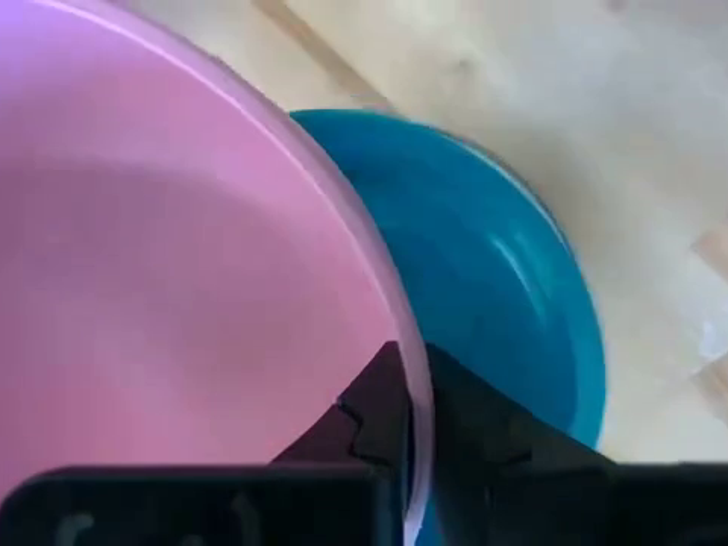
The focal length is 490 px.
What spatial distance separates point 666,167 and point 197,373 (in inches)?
8.17

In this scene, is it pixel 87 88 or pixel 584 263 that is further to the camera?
pixel 584 263

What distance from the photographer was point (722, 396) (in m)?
0.23

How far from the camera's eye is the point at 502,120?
0.23 metres

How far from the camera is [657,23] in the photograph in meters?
0.20

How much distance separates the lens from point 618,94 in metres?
0.21

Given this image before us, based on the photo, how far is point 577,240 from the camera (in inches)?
9.12

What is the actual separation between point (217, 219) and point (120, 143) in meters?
0.03

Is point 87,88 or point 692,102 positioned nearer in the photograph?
point 87,88

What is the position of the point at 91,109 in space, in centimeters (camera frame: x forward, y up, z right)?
(11.8, 3.9, -6.6)

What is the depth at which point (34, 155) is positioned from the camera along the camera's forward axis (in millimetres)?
127

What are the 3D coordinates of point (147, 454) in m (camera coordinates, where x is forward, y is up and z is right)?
(0.145, -0.054, -0.064)

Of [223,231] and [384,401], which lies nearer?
[384,401]

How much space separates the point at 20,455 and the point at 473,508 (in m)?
0.14

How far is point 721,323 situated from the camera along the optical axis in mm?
221

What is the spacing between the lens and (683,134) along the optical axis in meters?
0.21

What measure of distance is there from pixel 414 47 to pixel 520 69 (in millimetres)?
50
